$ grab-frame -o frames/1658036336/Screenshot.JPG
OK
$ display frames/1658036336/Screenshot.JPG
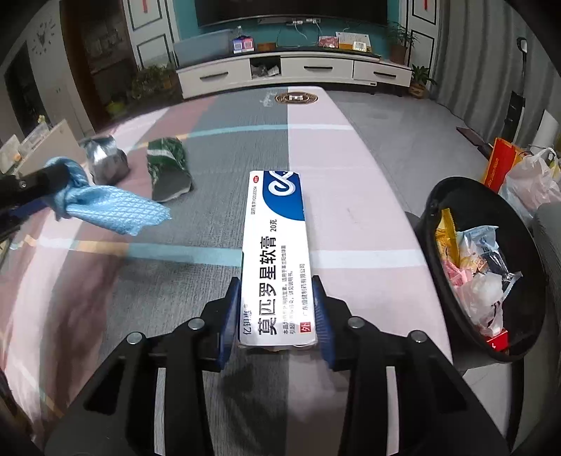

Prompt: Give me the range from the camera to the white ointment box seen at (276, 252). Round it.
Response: 0.13 metres

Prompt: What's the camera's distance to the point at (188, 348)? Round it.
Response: 0.06 metres

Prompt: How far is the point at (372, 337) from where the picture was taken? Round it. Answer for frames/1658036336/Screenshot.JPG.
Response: 0.07 metres

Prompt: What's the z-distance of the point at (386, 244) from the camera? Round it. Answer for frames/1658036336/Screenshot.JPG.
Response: 0.16 metres

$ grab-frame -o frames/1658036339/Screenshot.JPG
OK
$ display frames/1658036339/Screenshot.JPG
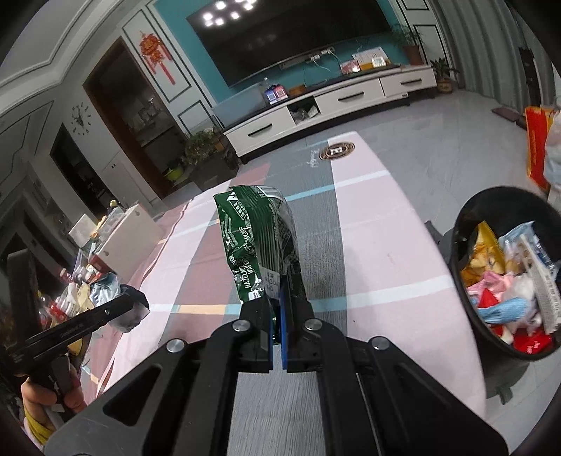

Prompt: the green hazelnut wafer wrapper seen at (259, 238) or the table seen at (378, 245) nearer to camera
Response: The green hazelnut wafer wrapper

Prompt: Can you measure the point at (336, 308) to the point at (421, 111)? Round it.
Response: 1.85 metres

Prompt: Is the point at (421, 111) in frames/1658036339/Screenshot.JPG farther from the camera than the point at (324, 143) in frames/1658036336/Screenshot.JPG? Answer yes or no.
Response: Yes

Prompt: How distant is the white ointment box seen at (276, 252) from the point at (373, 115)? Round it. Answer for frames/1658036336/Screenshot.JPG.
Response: 1.53 metres

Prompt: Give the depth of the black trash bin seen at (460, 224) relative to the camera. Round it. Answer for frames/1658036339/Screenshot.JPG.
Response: 0.18 metres

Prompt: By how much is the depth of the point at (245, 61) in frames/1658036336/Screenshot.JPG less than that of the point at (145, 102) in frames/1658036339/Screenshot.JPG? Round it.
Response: 0.93 metres

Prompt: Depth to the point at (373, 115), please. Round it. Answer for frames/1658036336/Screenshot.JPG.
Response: 1.25 metres

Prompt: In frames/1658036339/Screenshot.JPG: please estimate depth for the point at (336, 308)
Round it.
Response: 0.20 metres

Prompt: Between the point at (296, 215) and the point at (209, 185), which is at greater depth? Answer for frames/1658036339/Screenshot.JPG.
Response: The point at (209, 185)

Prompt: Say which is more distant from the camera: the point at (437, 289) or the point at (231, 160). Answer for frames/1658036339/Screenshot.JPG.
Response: The point at (231, 160)

